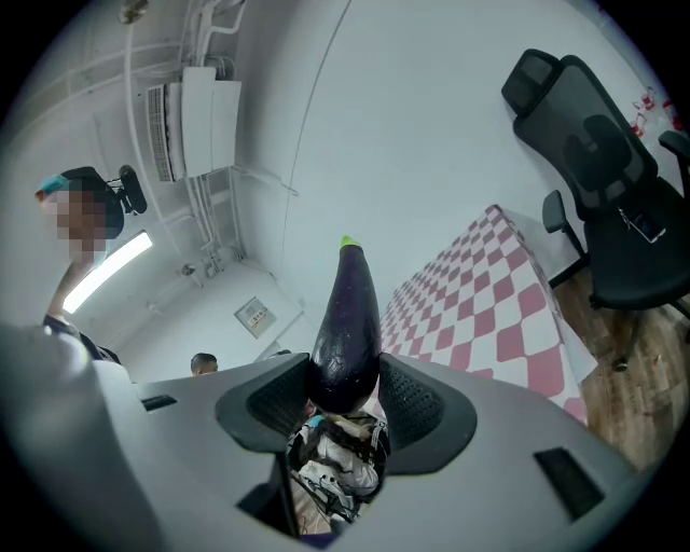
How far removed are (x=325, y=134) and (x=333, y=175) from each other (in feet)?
0.78

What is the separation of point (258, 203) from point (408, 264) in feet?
4.58

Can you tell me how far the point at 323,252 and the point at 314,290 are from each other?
530mm

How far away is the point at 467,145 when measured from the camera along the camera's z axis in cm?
46.1

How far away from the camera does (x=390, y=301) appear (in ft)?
3.58

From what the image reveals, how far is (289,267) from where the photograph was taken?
166.2 centimetres

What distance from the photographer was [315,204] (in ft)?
3.46

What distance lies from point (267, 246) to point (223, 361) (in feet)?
4.44

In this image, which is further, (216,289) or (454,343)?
(216,289)

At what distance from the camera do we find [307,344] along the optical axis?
184.6 centimetres

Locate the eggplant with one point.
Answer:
[350,325]

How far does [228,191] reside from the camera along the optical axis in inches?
52.13

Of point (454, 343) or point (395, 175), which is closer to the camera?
point (454, 343)

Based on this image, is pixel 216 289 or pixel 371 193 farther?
pixel 216 289

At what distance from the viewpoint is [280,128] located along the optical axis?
82.3 cm

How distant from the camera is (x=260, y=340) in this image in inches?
64.28

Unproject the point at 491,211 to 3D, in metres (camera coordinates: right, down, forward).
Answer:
(0.630, -0.269, 0.550)

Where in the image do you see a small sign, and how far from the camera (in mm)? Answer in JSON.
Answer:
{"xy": [253, 316], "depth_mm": 1726}

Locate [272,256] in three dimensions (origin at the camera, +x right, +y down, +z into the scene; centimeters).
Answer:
(-83.1, -19.4, 172.3)
